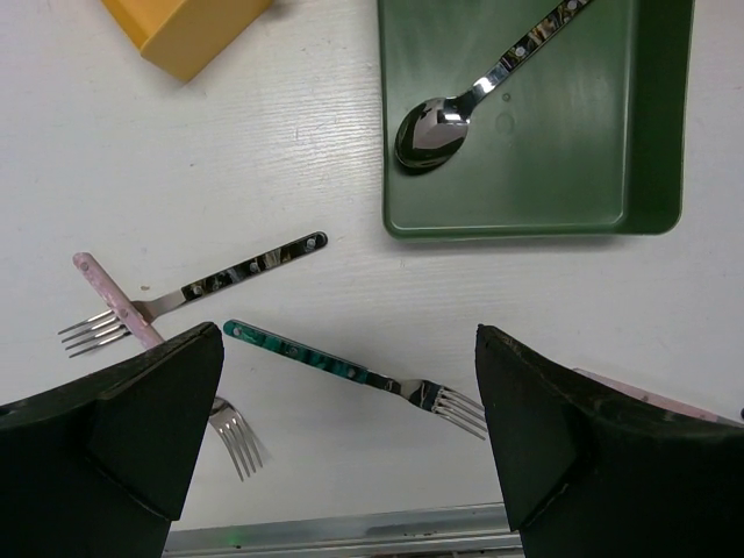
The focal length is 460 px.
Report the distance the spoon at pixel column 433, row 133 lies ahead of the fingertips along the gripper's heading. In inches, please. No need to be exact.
7 inches
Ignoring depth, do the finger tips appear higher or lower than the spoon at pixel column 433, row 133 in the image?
lower
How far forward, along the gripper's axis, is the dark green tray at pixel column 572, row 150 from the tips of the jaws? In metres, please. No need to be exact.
0.20 metres
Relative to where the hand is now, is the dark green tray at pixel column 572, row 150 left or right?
right
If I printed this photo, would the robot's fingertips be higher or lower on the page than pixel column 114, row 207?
lower
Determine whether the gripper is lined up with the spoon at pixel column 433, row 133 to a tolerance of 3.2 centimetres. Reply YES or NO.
NO
